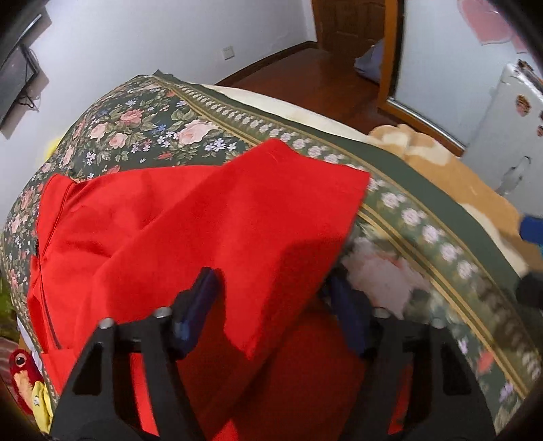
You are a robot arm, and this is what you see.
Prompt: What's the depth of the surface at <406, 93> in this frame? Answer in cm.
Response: Depth: 69.5 centimeters.

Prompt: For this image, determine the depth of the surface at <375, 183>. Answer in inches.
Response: Roughly 5.2 inches from the viewpoint.

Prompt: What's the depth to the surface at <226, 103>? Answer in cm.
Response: The depth is 27.5 centimeters.

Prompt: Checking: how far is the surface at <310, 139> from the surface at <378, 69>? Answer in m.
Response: Just about 1.216 meters.

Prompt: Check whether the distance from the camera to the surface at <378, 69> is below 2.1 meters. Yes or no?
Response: yes

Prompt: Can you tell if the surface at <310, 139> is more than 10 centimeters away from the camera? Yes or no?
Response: yes

